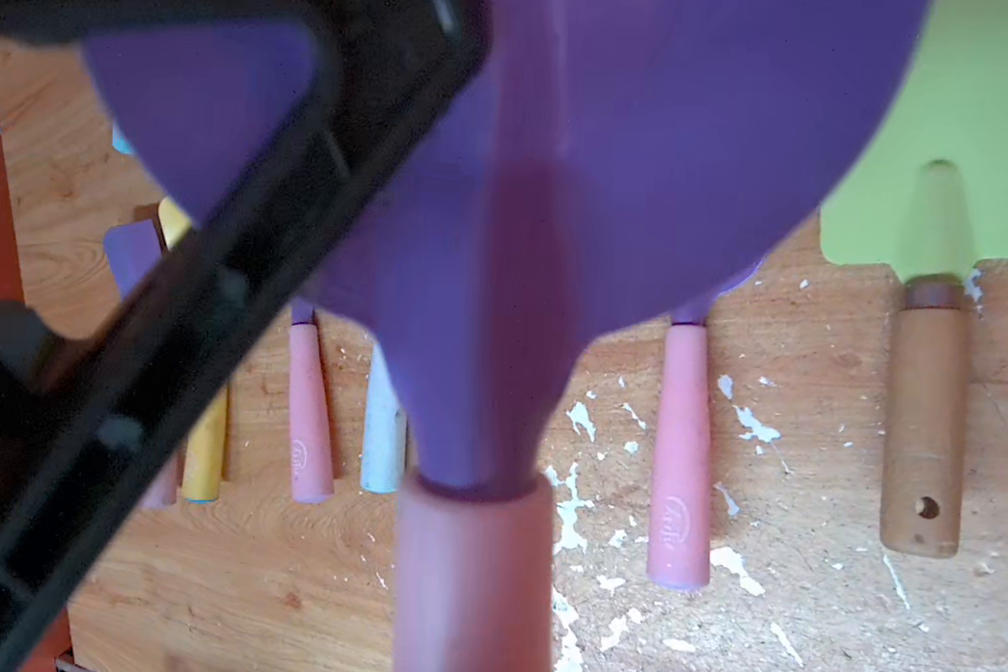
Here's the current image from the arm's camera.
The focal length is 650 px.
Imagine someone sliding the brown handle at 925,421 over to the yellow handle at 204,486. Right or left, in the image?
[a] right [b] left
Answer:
[b]
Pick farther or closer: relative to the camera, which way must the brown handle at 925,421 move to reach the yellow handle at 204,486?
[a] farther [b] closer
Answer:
[a]
